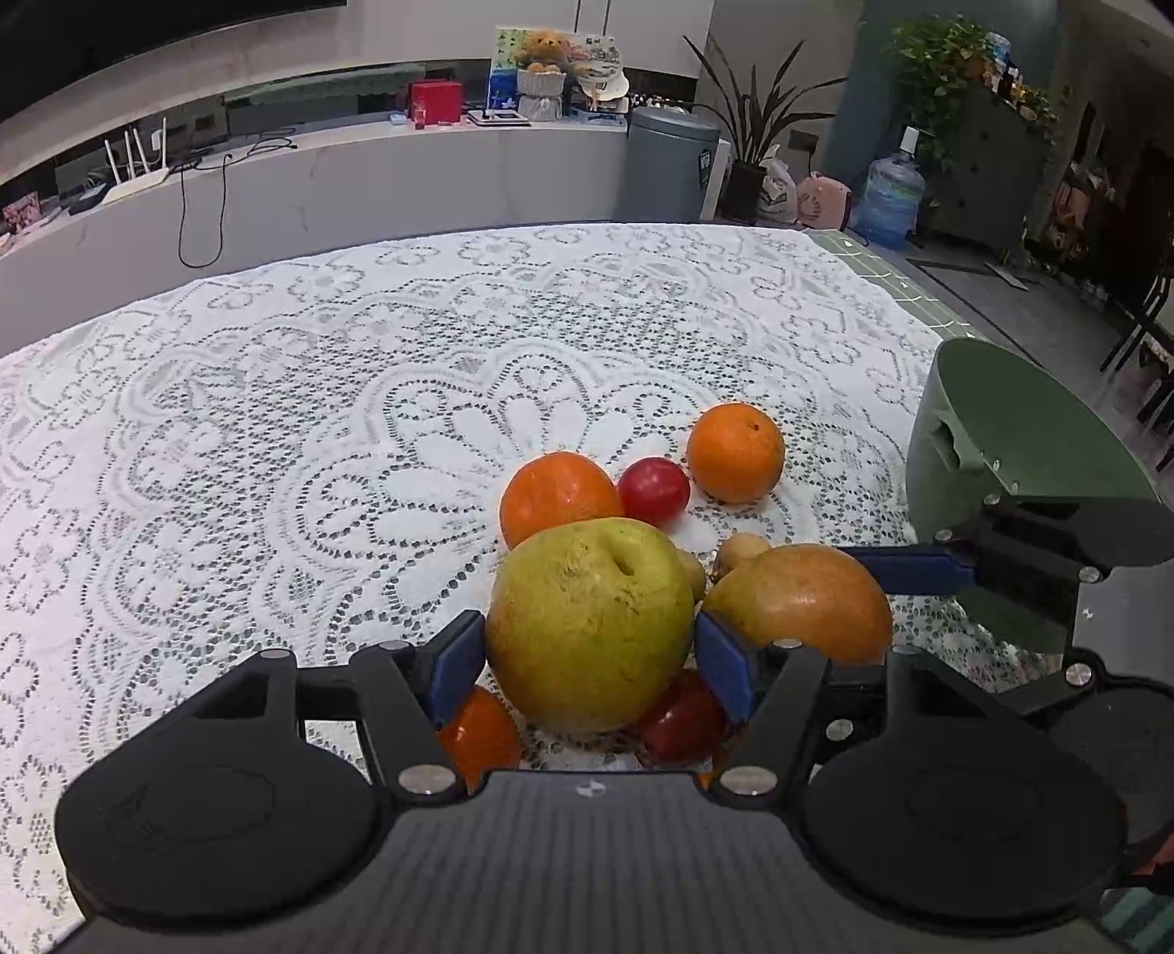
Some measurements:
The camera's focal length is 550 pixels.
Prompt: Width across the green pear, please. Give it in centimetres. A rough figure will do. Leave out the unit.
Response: 5

